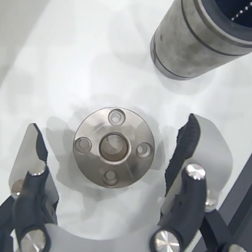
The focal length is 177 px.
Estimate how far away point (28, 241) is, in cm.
5.7
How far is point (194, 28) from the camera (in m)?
0.08
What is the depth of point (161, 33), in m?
0.11
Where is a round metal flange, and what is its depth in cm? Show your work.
Location: (115, 148)
Edge pixels: (73, 148), (154, 148)
Size in the image = 154 - 73 = 81 px
Actual size ≈ 5.2 cm
Depth = focal length · actual size / size in the image = 177 · 5.2 / 81 = 11.4 cm
